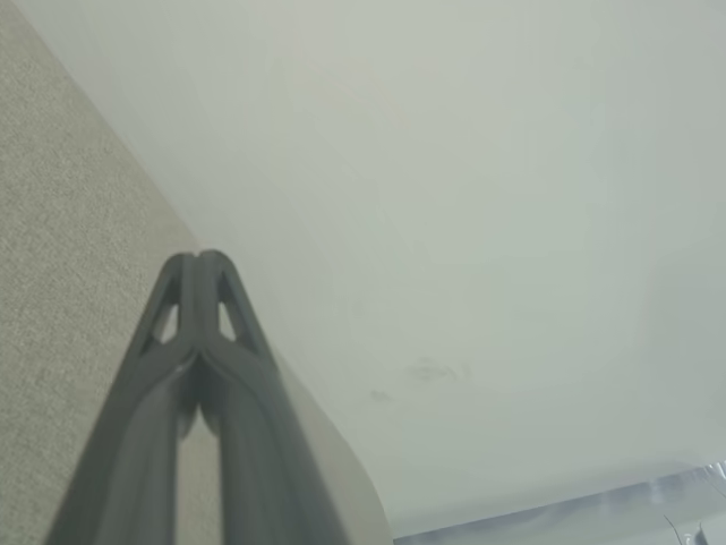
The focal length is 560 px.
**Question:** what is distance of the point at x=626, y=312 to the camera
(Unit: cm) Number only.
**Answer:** 90.0

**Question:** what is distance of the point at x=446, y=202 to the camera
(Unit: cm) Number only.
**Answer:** 72.9

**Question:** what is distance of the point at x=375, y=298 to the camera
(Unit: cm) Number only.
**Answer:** 82.0

